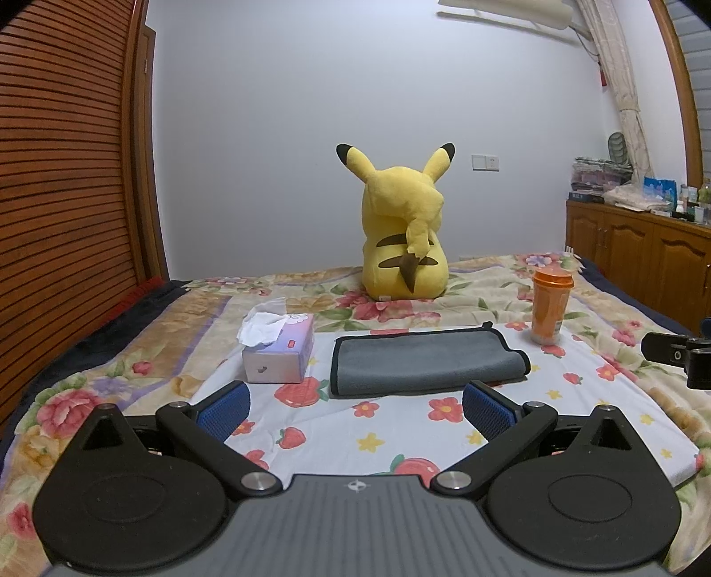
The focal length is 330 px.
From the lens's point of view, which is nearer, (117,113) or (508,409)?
(508,409)

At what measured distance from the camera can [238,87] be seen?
150.7cm

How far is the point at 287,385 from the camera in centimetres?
48.2

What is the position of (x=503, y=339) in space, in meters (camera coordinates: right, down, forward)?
(0.263, 0.060, 0.559)

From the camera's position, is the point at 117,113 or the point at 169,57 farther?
the point at 169,57

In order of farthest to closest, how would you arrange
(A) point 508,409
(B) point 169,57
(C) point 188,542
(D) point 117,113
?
1. (B) point 169,57
2. (D) point 117,113
3. (A) point 508,409
4. (C) point 188,542

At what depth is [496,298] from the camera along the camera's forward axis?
841 mm

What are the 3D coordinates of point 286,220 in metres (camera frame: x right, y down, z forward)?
(-0.410, -0.490, 1.804)

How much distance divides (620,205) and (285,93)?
6.315 feet

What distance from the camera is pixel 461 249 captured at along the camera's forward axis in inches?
74.37

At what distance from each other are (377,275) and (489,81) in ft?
5.297

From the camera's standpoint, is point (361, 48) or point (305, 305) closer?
point (305, 305)

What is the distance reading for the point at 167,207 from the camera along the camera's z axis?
173.4cm

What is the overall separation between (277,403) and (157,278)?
72.3cm

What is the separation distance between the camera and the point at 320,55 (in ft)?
4.803

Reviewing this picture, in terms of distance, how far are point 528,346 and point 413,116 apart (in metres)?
1.561

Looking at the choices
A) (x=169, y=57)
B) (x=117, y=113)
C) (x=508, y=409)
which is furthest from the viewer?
(x=169, y=57)

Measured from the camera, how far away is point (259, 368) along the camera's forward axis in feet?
1.580

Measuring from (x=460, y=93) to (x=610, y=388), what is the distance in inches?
70.99

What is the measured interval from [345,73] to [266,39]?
21.20 inches

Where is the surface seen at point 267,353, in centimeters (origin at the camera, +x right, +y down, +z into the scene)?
(-13.5, 6.9, 47.4)

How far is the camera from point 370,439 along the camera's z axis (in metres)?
0.367

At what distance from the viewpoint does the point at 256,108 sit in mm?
1562
